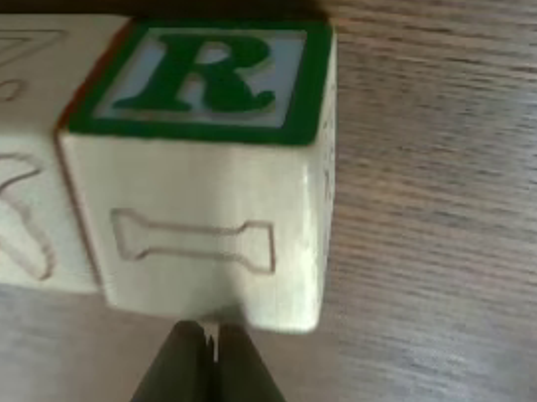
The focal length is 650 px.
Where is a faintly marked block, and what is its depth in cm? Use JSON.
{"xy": [197, 137], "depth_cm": 7.1}
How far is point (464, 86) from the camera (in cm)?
9.1
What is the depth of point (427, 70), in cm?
9.1
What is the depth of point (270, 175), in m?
0.070
